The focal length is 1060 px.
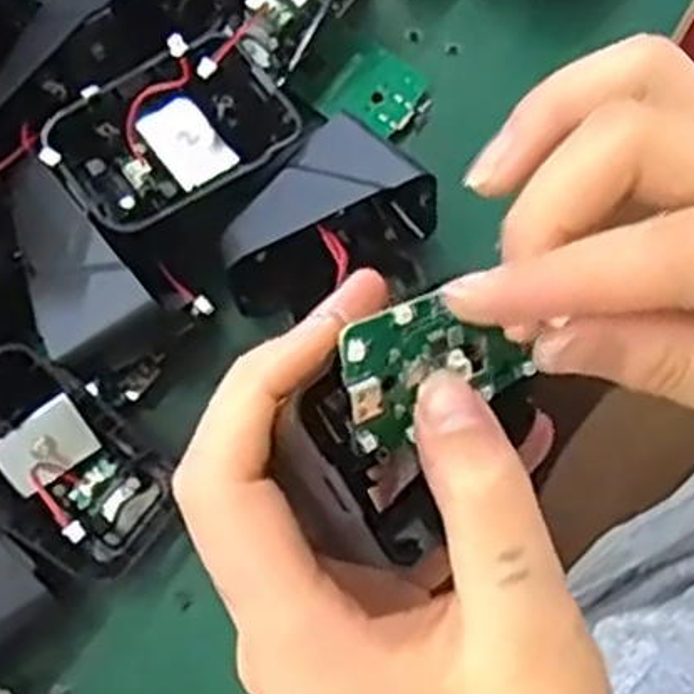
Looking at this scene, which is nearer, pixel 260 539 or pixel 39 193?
pixel 260 539

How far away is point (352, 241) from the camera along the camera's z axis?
349 millimetres

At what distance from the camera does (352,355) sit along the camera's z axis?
21.6cm

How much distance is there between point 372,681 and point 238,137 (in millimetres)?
178

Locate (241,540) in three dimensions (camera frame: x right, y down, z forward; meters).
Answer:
(-0.020, 0.038, 0.208)

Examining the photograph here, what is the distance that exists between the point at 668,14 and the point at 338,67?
4.74 inches

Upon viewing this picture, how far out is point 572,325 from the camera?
0.211 metres

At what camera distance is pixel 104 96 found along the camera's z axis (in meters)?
0.311

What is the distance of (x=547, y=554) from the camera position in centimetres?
21.7

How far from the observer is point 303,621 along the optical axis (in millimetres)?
208

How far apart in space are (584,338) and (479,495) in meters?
0.038

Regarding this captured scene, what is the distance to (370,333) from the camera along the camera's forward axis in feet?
0.726

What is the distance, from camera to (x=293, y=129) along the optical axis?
32.3 centimetres

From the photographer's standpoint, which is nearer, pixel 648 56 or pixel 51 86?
pixel 648 56

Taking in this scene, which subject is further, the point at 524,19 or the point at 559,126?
the point at 524,19

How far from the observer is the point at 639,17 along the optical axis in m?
0.369

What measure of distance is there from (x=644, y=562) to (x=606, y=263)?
232 millimetres

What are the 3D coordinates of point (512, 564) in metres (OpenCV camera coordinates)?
(0.033, 0.043, 0.210)

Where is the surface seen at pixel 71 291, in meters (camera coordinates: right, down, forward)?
(-0.079, -0.016, 0.306)

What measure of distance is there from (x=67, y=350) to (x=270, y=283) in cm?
6.7

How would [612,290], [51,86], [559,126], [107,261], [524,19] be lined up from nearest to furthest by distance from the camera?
[612,290] → [559,126] → [107,261] → [51,86] → [524,19]

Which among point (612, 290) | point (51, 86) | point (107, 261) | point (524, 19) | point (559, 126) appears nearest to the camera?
point (612, 290)
